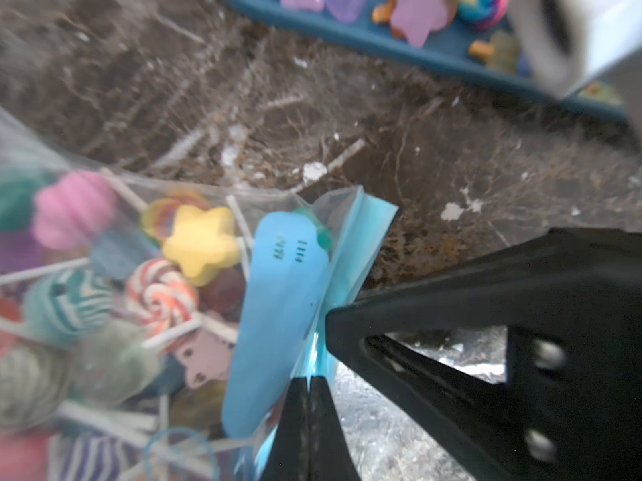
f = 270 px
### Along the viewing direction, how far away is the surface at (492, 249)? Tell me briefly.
Roughly 12.8 centimeters.

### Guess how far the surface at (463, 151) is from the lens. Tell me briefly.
Roughly 12.1 centimeters from the viewpoint.

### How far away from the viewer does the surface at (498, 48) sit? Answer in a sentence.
I'd say 11.3 centimeters.

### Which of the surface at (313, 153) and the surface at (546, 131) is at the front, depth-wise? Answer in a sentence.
The surface at (313, 153) is closer.

